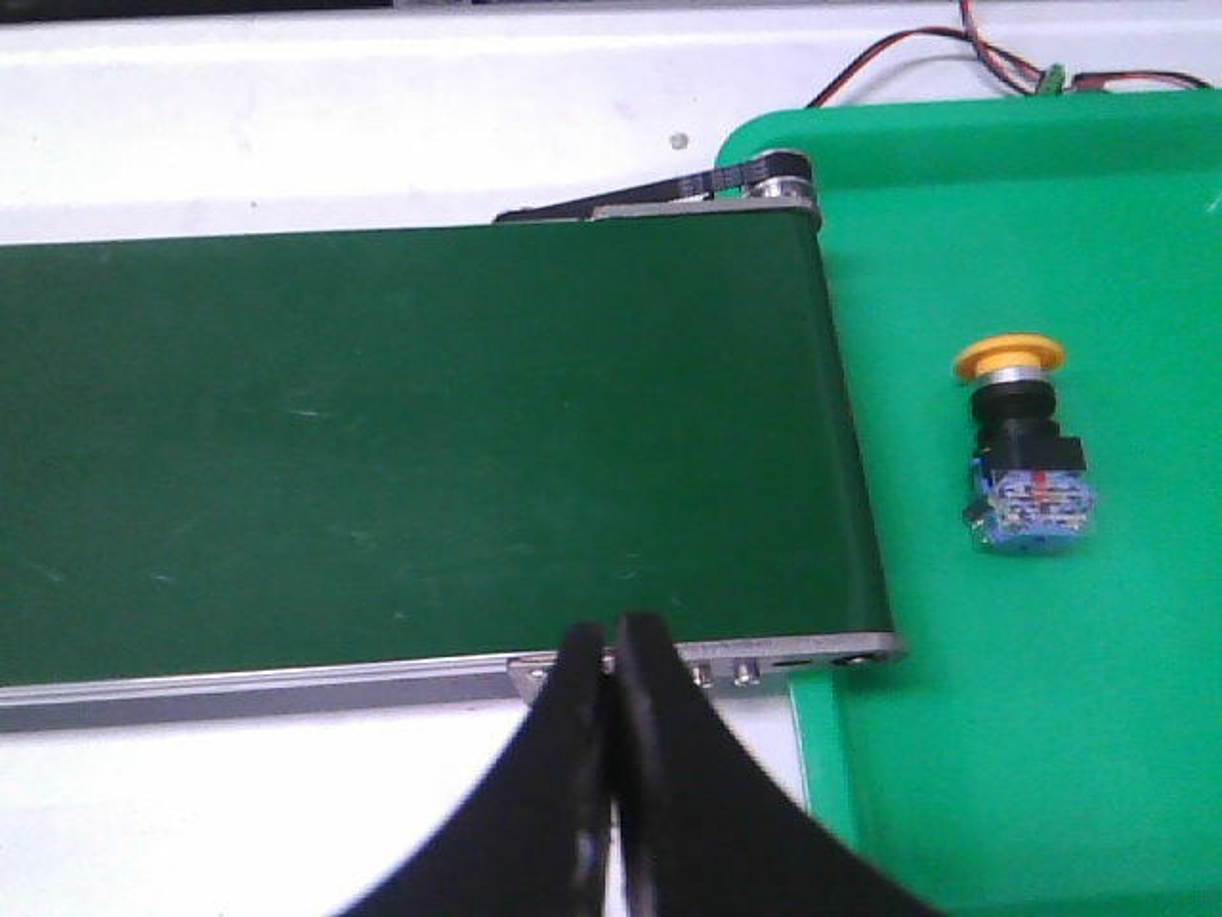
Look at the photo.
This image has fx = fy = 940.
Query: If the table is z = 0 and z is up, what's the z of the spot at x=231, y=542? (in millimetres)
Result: about 69 mm
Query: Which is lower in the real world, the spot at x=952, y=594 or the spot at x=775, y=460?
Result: the spot at x=952, y=594
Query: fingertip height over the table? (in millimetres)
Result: about 213 mm
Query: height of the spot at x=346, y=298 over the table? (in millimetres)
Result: about 69 mm
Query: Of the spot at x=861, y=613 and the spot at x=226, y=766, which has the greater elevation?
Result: the spot at x=861, y=613
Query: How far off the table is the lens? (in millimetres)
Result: about 333 mm
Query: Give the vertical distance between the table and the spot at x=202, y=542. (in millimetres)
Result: about 69 mm
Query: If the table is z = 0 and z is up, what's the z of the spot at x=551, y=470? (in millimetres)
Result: about 69 mm
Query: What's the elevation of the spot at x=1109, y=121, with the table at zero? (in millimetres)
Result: about 29 mm
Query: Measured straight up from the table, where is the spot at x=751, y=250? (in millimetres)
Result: about 70 mm
